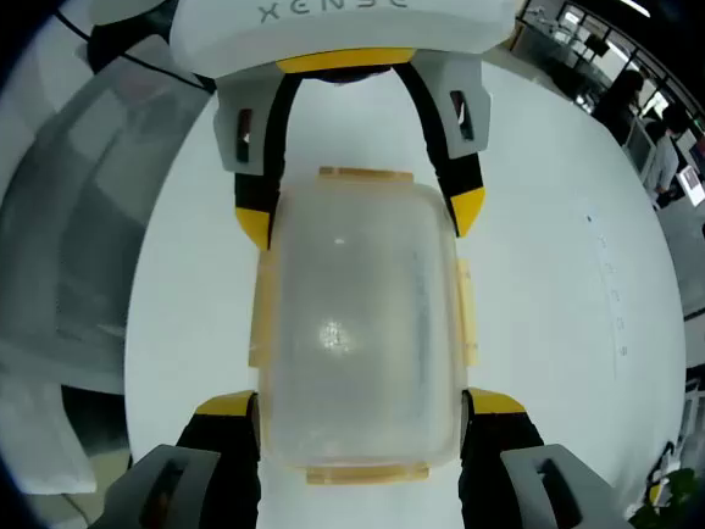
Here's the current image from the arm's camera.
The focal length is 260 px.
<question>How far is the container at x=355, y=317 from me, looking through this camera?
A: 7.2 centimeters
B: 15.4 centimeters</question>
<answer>B</answer>
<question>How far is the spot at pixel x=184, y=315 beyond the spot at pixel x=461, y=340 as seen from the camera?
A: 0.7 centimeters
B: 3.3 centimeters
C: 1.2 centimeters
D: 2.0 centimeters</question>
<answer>B</answer>
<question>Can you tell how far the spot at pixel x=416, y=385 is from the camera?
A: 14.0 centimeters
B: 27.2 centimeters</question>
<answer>A</answer>
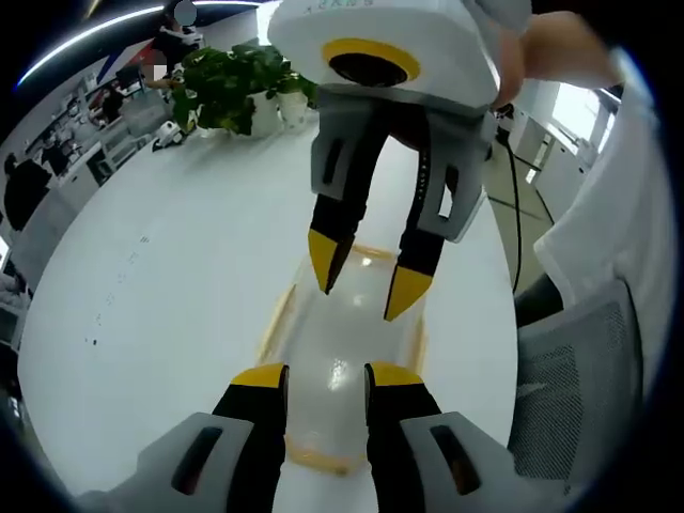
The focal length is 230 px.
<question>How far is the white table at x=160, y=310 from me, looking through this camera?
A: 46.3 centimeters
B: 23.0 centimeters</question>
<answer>B</answer>
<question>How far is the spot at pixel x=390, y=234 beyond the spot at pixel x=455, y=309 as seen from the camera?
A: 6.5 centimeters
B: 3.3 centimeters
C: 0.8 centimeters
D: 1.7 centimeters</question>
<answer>A</answer>
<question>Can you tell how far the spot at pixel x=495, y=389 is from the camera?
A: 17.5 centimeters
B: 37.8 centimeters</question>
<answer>A</answer>
